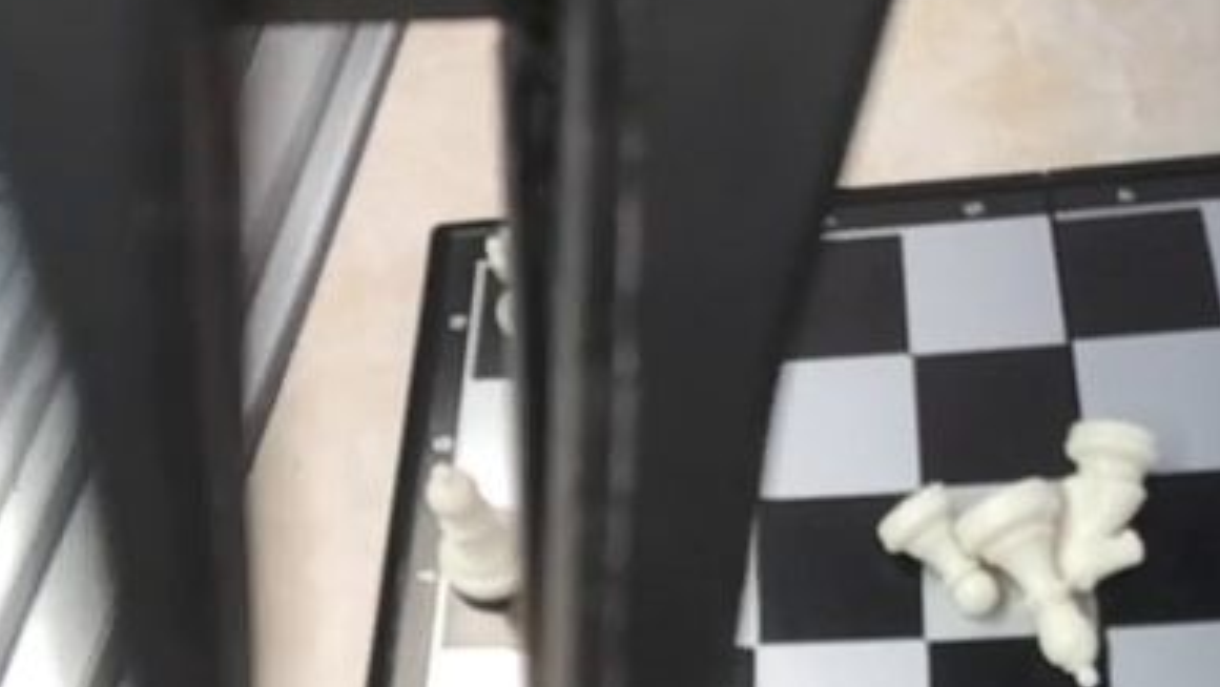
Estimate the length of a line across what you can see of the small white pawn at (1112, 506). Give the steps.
Real size ≈ 1.5 cm
Edges: (1062, 503), (1141, 509)
Size in pixels = √((1141 − 1062)² + (509 − 503)²) = 79 px
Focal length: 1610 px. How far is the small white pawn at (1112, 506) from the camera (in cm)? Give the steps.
Depth = focal length × real size / size in pixels = 1610 × 1.5 / 79 = 30.6 cm
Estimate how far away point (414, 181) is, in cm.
41.4
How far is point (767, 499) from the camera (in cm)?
31.1
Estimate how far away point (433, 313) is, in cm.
36.6
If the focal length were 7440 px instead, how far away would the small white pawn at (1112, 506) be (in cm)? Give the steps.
Depth = focal length × real size / size in pixels = 7440 × 1.5 / 79 = 141.3 cm
